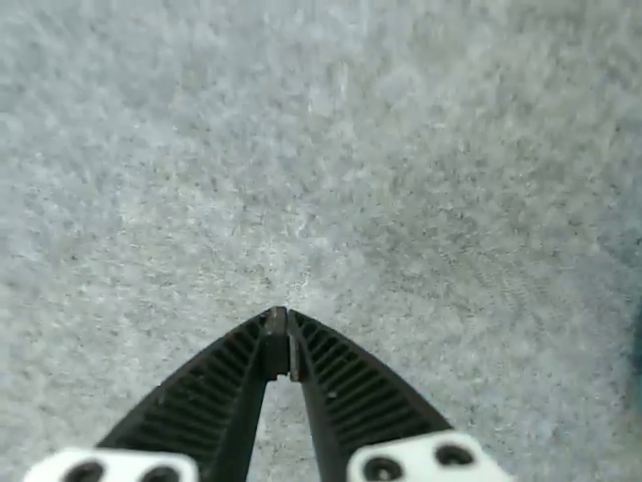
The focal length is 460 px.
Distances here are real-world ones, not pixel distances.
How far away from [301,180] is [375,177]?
0.082 feet

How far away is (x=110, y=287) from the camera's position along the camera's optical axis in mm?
169

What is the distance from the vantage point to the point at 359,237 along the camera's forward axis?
0.161m

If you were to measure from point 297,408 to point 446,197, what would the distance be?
101 millimetres

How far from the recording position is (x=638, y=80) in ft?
0.469

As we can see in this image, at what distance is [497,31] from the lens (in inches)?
5.48

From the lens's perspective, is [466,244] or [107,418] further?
[107,418]

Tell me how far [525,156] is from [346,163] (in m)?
0.058

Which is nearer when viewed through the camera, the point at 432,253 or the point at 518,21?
the point at 518,21

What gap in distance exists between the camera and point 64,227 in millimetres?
162

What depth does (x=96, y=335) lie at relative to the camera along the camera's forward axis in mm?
176

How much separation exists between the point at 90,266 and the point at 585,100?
0.176 m

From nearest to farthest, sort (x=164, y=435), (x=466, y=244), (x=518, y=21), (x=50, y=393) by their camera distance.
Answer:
(x=164, y=435)
(x=518, y=21)
(x=466, y=244)
(x=50, y=393)

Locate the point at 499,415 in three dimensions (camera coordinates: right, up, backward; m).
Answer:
(0.076, -0.071, -0.184)

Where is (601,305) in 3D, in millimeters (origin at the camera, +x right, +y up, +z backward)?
(107, -25, -167)

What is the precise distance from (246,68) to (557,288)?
0.132m

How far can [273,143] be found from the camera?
15.1cm

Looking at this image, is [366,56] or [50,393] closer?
[366,56]

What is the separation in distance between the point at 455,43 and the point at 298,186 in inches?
2.59

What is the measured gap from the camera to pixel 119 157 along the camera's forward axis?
0.153 meters

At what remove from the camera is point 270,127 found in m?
0.149

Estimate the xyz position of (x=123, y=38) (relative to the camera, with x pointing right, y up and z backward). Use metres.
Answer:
(-0.057, 0.061, -0.141)

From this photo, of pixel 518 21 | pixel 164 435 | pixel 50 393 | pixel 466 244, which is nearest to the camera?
pixel 164 435
